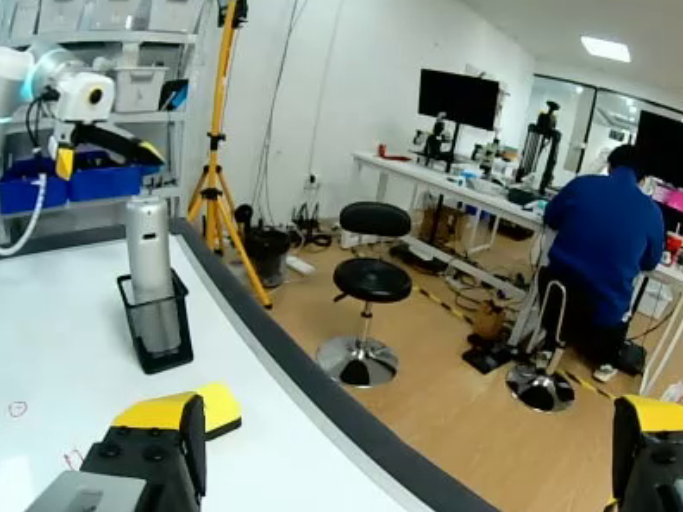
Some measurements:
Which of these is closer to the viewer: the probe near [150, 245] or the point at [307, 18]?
probe near [150, 245]
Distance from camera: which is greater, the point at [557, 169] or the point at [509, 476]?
point at [557, 169]
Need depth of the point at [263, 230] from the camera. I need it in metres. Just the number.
2.27
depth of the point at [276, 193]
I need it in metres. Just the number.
2.98
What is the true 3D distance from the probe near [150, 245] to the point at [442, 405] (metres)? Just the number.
1.40
